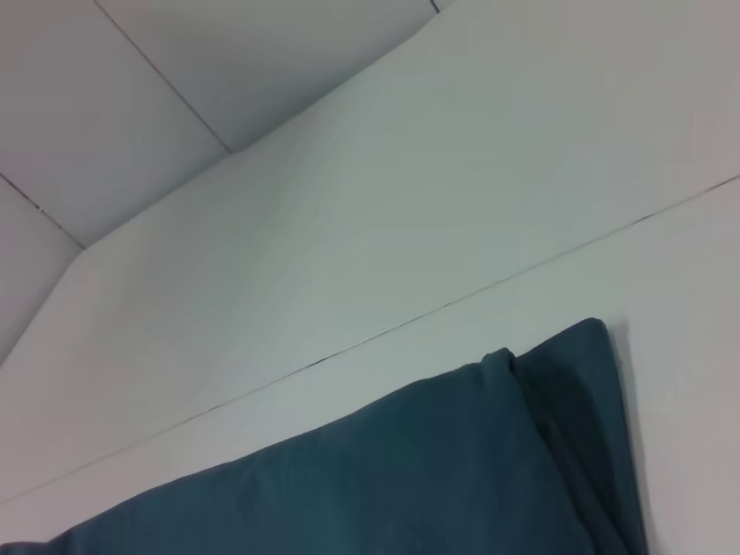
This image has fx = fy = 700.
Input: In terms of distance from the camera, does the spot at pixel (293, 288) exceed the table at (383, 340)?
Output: Yep
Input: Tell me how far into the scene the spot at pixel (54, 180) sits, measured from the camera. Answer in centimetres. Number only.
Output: 118.1
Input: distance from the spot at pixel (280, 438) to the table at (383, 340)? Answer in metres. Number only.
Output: 0.099
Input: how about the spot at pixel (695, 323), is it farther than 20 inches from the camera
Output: Nope
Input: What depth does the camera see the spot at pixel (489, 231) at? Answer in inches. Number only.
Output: 19.9
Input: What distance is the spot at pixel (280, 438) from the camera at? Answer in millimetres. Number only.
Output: 488
